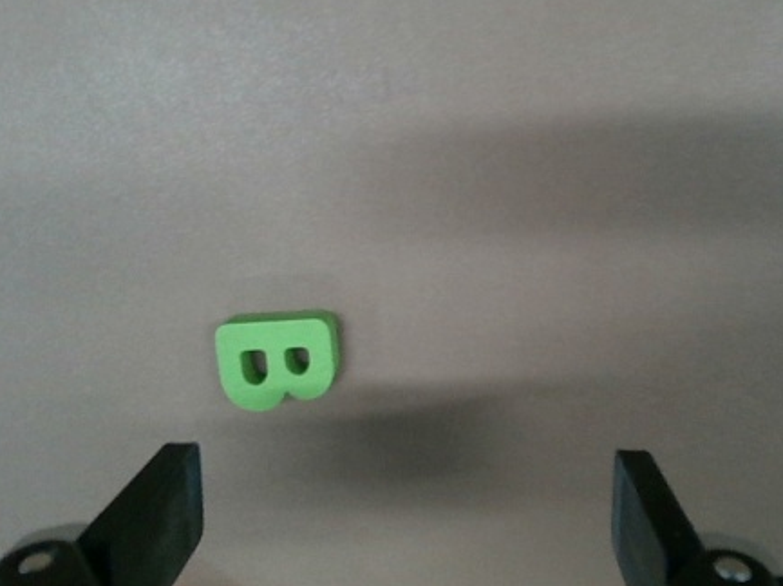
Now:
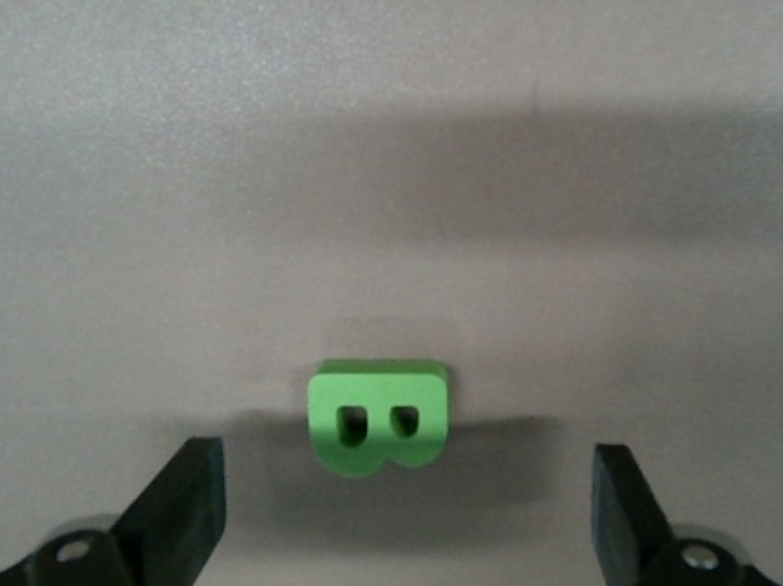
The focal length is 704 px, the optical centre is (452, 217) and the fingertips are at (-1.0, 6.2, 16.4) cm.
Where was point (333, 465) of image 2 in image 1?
[241, 401]
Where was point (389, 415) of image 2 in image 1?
[284, 355]
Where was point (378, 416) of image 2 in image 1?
[275, 357]
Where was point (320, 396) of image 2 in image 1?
[225, 343]
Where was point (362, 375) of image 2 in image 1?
[259, 323]
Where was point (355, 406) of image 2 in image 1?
[255, 349]
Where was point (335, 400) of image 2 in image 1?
[238, 346]
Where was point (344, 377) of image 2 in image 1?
[243, 325]
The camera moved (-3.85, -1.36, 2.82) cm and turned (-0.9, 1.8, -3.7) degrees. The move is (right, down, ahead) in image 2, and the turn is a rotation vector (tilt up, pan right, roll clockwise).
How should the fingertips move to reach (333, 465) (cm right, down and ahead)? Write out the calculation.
In image 1: (241, 401)
Lens distortion: small
Without the rotation = (241, 401) rotated by (0.9, -1.8, 3.7) degrees = (206, 376)
Disparity in x = 206 - 333 = -127 px
Pixels from centre = 206 - 452 = -246 px
Depth = (focal length · move right - pixels from centre · move ahead) / disparity = (704 · (-3.85) - (-246) · 2.82) / (-127) = (-2710.4 - (-693.72)) / (-127) = -2016.68 / (-127) = 15.9 cm
Right of the camera = (x - centre x) · depth / focal length = (333 - 452) · 15.9 / 704 = -2.7 cm
Down from the camera = (y - centre y) · depth / focal length = (465 - 217) · 15.9 / 704 = 5.6 cm
From the fingertips = (right, down, depth) - fingertips = (-2.7, 5.6, 15.9) - (-1.0, 6.2, 16.4) = (-1.7, -0.6, -0.5) cm
Between the fingers? yes
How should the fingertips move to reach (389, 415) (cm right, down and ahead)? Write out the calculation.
In image 1: (284, 355)
Lens distortion: small
Without the rotation = (284, 355) rotated by (0.9, -1.8, 3.7) degrees = (253, 333)
Disparity in x = 253 - 389 = -136 px
Pixels from centre = 253 - 452 = -199 px
Depth = (focal length · move right - pixels from centre · move ahead) / disparity = (704 · (-3.85) - (-199) · 2.82) / (-136) = (-2710.4 - (-561.18)) / (-136) = -2149.22 / (-136) = 15.8 cm
Right of the camera = (x - centre x) · depth / focal length = (389 - 452) · 15.8 / 704 = -1.4 cm
Down from the camera = (y - centre y) · depth / focal length = (415 - 217) · 15.8 / 704 = 4.4 cm
From the fingertips = (right, down, depth) - fingertips = (-1.4, 4.4, 15.8) - (-1.0, 6.2, 16.4) = (-0.4, -1.8, -0.6) cm
Between the fingers? no
